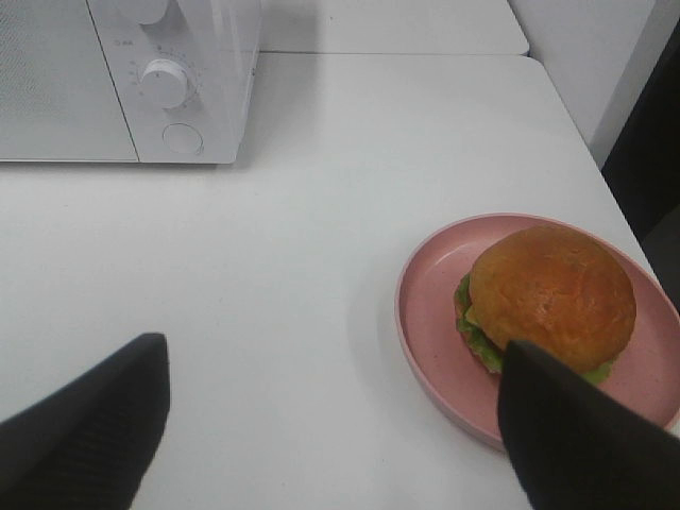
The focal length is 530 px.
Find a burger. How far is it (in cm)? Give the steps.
Location: (553, 292)
Edges: (455, 292), (635, 310)
Size in pixels = sqrt((635 - 455)**2 + (310 - 292)**2) = 181 px
True size ~ 11.7 cm
Distance from the camera = focal length * true size / size in pixels = 530 * 11.7 / 181 = 34.3 cm
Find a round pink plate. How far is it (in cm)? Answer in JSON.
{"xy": [424, 308], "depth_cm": 41.5}
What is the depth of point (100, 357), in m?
0.390
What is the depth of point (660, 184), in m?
0.562
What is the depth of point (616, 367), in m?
0.381
